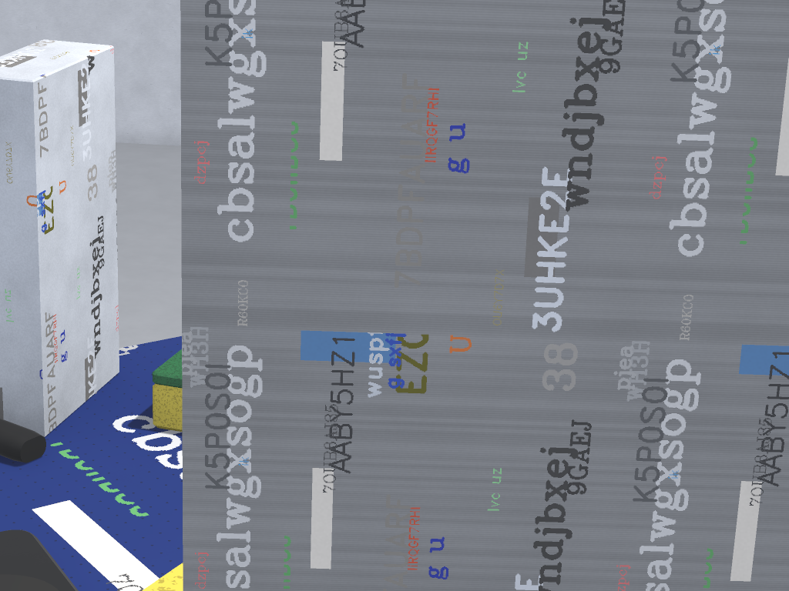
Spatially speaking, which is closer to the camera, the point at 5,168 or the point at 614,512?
the point at 614,512

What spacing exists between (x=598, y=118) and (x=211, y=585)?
0.155 meters

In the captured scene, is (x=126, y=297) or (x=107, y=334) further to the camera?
(x=126, y=297)

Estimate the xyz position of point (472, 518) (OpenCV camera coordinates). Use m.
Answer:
(0.020, 0.057, 0.440)

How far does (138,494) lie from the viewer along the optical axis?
2.535 ft

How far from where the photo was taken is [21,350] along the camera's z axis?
0.814 m

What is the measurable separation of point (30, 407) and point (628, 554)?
0.444 metres

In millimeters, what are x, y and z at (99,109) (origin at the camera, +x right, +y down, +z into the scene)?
(-143, -90, 843)

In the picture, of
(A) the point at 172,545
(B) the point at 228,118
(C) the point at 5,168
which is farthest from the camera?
(C) the point at 5,168

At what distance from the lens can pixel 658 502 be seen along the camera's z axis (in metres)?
0.439

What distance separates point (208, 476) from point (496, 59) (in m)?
0.127

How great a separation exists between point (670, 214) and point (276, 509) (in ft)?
0.404

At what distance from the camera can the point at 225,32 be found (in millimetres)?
399

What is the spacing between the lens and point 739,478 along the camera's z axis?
0.437 m

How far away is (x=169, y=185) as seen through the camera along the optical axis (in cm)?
386.8

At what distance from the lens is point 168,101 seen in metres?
4.174

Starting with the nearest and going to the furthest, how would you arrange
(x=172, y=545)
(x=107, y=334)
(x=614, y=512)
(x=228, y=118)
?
1. (x=228, y=118)
2. (x=614, y=512)
3. (x=172, y=545)
4. (x=107, y=334)

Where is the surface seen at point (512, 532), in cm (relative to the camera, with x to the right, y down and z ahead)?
(3.0, 6.0, 44.2)

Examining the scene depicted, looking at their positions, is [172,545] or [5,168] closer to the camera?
[172,545]

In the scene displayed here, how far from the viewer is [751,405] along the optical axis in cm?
43.0

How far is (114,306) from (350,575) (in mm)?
469

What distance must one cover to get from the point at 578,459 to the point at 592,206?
0.066m

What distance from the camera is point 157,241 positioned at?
3.480 metres
